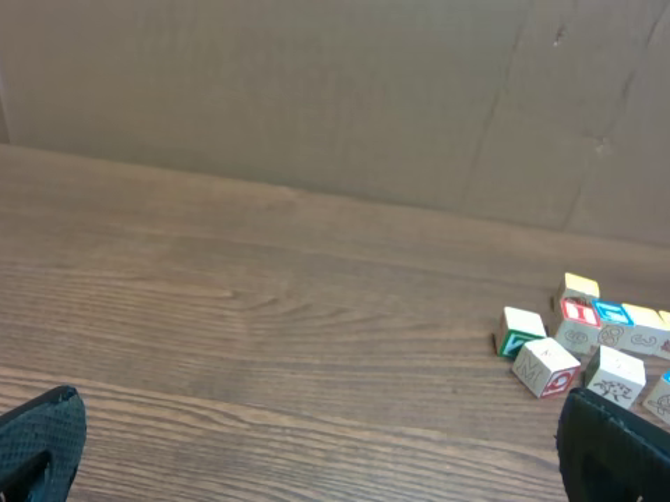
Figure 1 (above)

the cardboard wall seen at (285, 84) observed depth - 55.9 centimetres.
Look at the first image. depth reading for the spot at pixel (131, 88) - 57.4 centimetres.
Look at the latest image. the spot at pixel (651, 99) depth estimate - 54.6 centimetres.
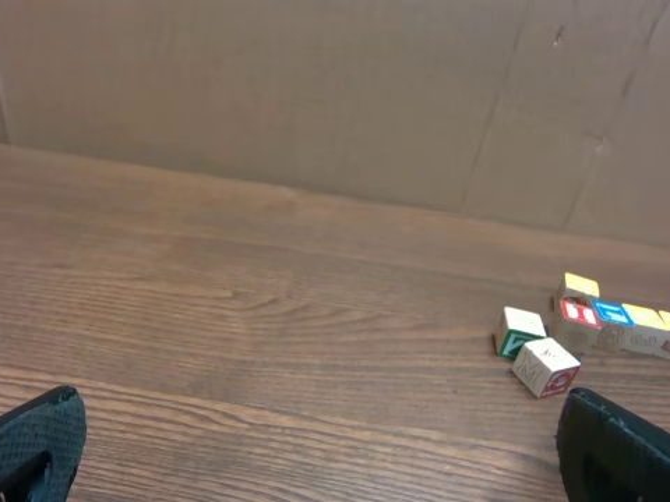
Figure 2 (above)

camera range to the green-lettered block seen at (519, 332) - 36.8 centimetres.
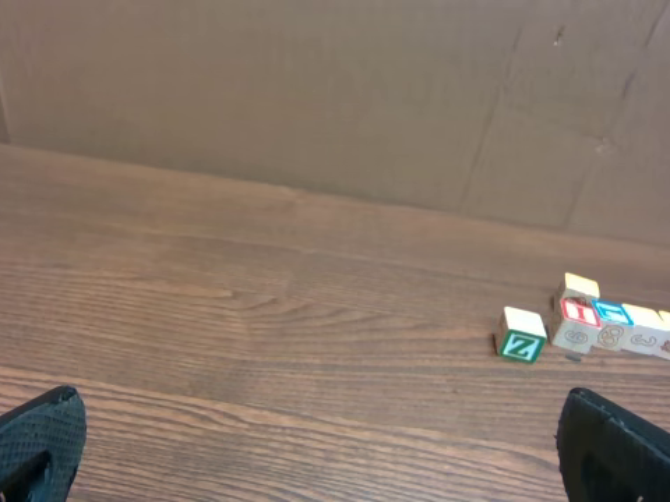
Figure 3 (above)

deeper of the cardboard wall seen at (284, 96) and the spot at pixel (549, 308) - The cardboard wall seen at (284, 96).
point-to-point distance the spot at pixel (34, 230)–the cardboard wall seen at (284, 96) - 31.8 centimetres.
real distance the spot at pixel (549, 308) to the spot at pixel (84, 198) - 51.5 centimetres.
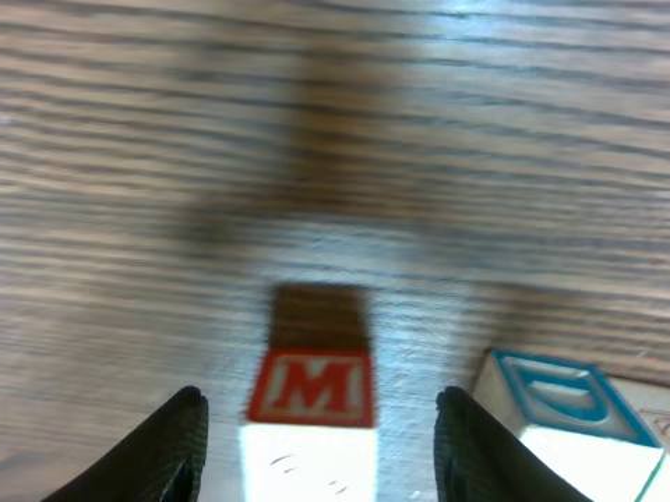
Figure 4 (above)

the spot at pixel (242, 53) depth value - 9.9 centimetres.
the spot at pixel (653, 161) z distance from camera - 10.4 centimetres.
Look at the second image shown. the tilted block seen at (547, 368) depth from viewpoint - 33.6 centimetres.
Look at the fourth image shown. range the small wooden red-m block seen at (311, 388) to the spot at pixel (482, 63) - 8.3 centimetres.
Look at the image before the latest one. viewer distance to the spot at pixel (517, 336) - 37.0 centimetres.
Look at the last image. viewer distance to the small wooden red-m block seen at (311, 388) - 10.9 centimetres.
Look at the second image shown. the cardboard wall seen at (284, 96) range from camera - 56.3 centimetres.
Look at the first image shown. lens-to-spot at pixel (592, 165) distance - 58.8 centimetres.
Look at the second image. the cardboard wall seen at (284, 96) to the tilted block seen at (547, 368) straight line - 42.1 centimetres.
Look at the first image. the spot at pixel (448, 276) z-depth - 48.0 centimetres.
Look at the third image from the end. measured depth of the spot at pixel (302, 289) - 42.1 centimetres.
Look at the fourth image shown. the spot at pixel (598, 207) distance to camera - 10.8 centimetres.
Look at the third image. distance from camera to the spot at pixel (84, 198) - 50.5 centimetres.
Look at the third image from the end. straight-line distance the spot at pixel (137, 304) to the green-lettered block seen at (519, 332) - 31.0 centimetres.
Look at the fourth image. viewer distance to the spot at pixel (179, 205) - 11.2 centimetres.
